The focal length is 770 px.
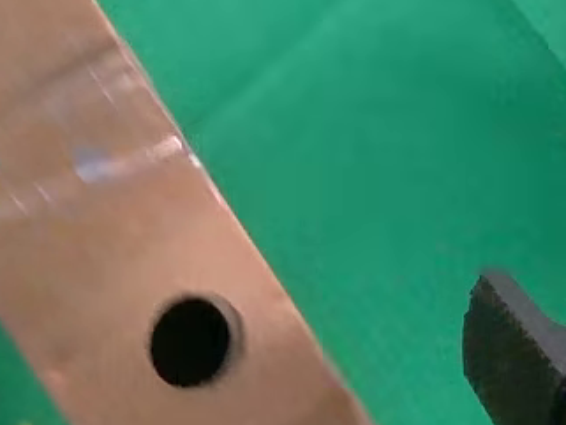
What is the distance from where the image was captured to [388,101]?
43.0cm

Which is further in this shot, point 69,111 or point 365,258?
point 365,258

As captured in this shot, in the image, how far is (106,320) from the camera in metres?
0.15

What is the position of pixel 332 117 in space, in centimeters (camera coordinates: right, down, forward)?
(2.4, -5.0, 41.7)

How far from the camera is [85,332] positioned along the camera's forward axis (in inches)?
5.82

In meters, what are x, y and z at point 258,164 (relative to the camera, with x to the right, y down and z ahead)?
(-0.014, -0.024, 0.400)

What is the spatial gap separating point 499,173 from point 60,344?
35.6 centimetres

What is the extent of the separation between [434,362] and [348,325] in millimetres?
58

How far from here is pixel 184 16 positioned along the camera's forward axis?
384mm

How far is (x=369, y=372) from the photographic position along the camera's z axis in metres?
0.43

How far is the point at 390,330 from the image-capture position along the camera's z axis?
0.43 metres

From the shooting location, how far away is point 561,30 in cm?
48.1

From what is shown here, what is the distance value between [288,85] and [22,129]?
0.27 m

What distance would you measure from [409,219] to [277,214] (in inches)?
3.08

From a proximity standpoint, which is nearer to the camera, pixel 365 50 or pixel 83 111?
pixel 83 111

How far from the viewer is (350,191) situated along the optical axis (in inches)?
16.58

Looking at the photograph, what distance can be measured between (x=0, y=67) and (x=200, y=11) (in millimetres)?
252

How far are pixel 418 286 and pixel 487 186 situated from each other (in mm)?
70

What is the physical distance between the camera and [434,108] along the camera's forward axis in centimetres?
44.1

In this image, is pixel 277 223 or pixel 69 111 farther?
pixel 277 223

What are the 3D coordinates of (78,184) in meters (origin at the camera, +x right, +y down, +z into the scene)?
(-0.041, -0.006, 0.149)
